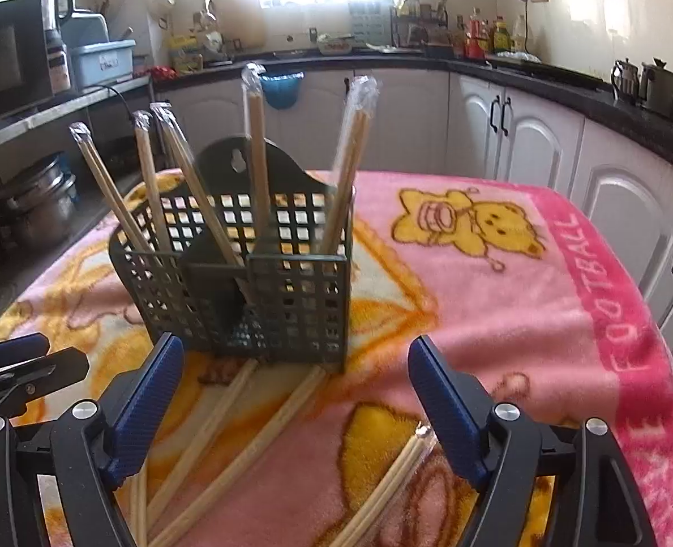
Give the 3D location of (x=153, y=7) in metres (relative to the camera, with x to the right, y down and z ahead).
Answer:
(-0.860, -1.303, 1.151)

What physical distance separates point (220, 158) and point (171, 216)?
7.6 cm

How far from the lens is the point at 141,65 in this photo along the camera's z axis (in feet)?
3.71

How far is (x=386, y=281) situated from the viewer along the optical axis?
0.35 m

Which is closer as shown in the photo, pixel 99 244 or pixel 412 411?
pixel 412 411

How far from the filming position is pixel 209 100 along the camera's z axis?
4.021ft

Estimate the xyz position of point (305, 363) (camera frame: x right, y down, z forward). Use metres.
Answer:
(-0.023, 0.071, 0.268)

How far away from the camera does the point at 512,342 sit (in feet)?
0.88

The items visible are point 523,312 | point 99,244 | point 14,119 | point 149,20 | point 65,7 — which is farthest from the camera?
point 149,20

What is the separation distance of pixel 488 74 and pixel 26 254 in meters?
1.51

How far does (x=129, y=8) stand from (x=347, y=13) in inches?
44.70

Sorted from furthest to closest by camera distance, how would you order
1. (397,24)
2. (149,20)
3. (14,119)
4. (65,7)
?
(397,24) > (149,20) > (65,7) > (14,119)

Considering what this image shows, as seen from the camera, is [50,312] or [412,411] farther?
[50,312]

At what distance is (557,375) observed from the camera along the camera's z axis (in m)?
0.23

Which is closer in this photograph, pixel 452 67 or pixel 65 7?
pixel 65 7

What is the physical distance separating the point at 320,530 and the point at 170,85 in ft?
4.98

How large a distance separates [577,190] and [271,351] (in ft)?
2.55

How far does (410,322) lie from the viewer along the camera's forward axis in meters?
0.30

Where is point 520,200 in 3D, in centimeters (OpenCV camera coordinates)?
(30.0, -11.1, 49.7)

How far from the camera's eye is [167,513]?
163 millimetres

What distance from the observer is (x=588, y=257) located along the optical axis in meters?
0.37

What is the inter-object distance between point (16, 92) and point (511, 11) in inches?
82.86

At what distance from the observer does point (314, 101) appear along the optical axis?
1.27 meters
